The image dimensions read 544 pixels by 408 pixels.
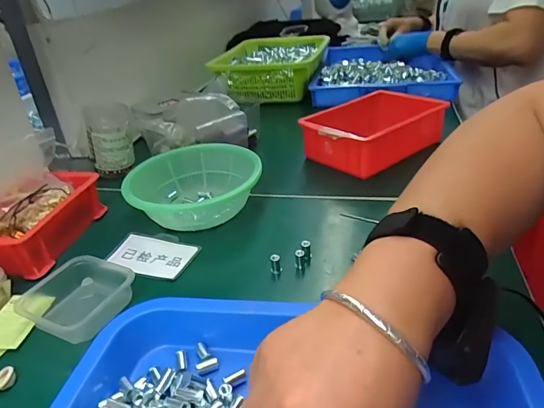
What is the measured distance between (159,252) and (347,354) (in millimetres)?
297

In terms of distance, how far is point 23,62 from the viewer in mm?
555

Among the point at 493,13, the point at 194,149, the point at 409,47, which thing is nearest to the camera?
the point at 194,149

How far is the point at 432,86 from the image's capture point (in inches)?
31.28

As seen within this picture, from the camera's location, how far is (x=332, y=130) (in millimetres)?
554

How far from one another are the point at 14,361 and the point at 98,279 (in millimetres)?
101

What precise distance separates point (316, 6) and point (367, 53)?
521 mm

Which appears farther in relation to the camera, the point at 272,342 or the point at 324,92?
the point at 324,92

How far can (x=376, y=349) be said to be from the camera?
195 millimetres

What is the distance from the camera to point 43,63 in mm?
551

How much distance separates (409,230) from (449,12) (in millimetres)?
982

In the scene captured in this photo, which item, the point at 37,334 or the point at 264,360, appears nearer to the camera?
the point at 264,360

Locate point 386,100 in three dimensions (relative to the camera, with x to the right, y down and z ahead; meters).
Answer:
(0.190, -0.172, 0.675)

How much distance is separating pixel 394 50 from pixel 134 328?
1.000 m

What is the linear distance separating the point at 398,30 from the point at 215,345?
0.987 meters

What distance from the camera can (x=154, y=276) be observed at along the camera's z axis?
0.411 m

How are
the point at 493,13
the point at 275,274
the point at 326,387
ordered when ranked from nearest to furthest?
the point at 326,387 < the point at 275,274 < the point at 493,13

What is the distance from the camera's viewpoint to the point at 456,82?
77.4 cm

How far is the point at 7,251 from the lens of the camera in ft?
1.330

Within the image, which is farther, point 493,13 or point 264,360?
point 493,13

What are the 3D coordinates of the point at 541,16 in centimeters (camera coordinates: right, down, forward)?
(51.9, -36.1, 78.4)

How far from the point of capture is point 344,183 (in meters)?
0.590

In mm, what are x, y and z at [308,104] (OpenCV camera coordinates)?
(79, -214, 875)
